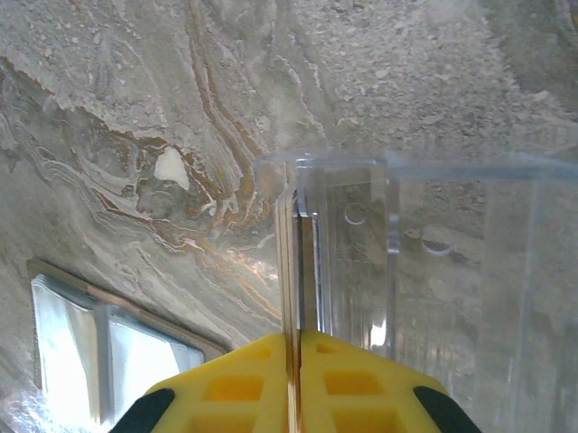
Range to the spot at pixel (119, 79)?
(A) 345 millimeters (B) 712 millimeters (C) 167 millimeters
C
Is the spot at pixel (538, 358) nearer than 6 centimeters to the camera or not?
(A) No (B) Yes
A
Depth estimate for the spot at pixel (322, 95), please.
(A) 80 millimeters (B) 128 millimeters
B
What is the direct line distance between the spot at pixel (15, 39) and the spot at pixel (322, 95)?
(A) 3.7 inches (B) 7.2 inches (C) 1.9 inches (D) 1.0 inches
B
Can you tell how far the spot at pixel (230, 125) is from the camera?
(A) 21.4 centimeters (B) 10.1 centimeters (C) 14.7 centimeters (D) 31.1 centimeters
C
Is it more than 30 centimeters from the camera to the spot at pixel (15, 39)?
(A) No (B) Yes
A
